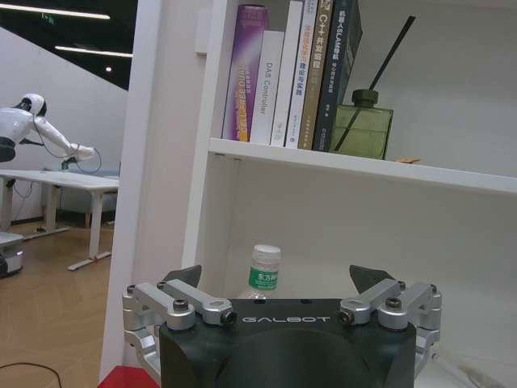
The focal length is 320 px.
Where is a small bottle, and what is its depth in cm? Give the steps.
Location: (266, 256)
Edges: (250, 270), (277, 278)
Size in the image = √((277 - 250)² + (278 - 270)²) = 28 px
Actual size ≈ 4.0 cm
Distance from the camera = focal length · actual size / size in the image = 320 · 4.0 / 28 = 45.7 cm
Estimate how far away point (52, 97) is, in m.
3.822
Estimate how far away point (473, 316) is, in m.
0.623
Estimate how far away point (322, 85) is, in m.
0.447
